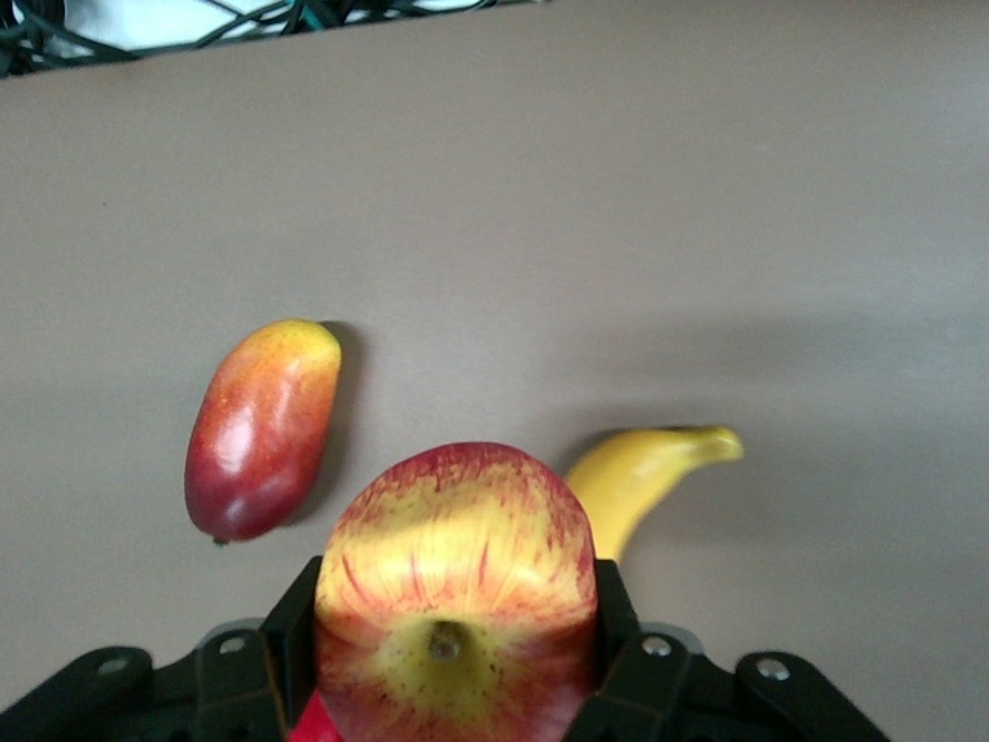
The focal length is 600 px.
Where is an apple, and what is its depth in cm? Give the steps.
Location: (458, 591)
Opposite edges: (317, 592), (595, 592)
Span in pixels = 595 - 317 = 278 px
Real span ~ 6.0 cm
Distance from the camera = focal length * real span / span in pixels = 600 * 6.0 / 278 = 12.9 cm
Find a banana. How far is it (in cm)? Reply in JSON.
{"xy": [620, 479], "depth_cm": 28.2}
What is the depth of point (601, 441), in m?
0.32
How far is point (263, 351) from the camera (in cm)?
28.8
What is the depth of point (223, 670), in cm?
10.4
